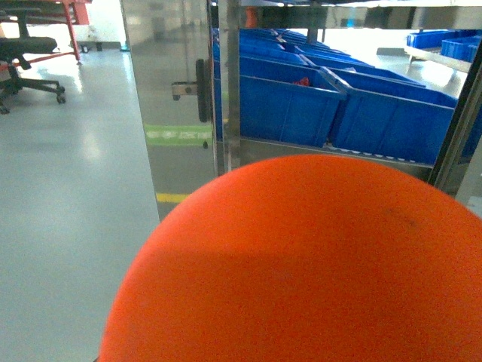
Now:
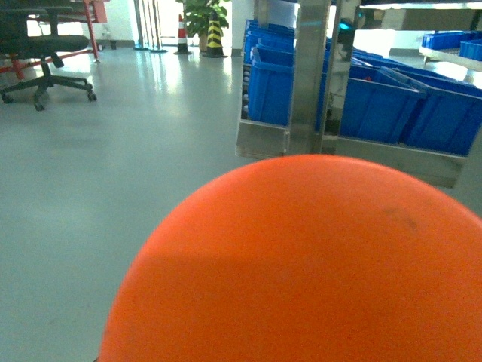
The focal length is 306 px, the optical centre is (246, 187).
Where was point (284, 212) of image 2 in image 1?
moved
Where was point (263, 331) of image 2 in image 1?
moved
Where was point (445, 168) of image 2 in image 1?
hidden
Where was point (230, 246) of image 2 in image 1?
moved
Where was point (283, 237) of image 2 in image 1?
moved
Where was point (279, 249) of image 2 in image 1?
moved
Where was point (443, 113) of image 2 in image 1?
[368, 115]
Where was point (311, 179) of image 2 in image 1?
moved
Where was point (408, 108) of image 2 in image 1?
[329, 110]
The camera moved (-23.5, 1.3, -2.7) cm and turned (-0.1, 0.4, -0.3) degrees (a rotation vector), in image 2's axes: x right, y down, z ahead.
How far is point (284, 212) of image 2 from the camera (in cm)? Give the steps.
Same point in image 1: it moved, so can't triangulate
Depth by eye ~ 8.1 cm
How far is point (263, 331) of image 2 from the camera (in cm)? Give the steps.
Same point in image 1: it moved, so can't triangulate
Depth by eye ~ 6.6 cm
